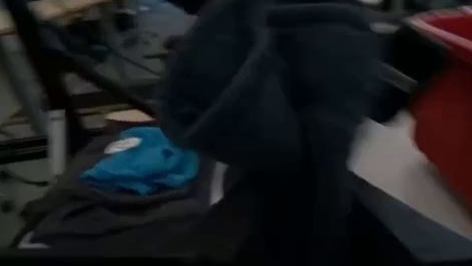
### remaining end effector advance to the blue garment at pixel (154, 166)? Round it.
14 inches

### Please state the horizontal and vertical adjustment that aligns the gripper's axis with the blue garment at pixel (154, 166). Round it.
left 7 inches; down 7 inches

